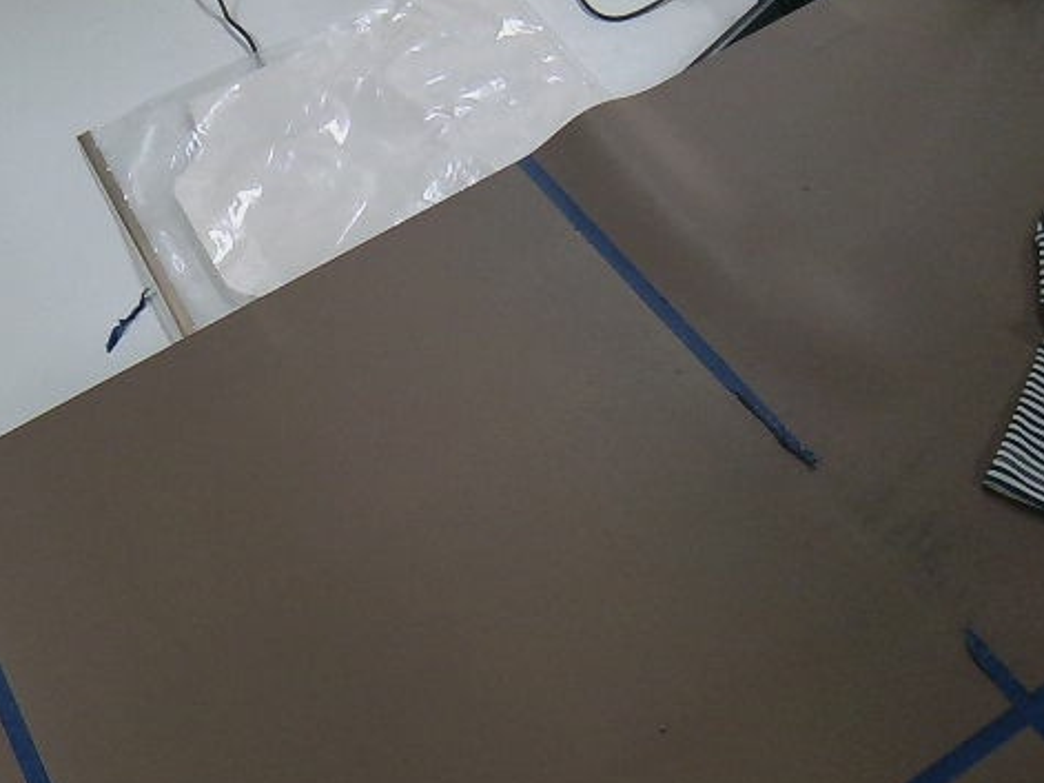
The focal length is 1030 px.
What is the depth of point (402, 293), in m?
0.59
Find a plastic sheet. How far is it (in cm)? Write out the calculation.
Position in the image: (251, 174)
Opposite edges: (142, 230), (544, 25)
Size in the image = sqrt((544 - 142)^2 + (230 - 25)^2) = 451 px
Actual size ≈ 36.4 cm
Depth = focal length * actual size / size in the image = 1030 * 36.4 / 451 = 83.1 cm
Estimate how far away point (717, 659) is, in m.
0.48
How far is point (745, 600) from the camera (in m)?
0.50
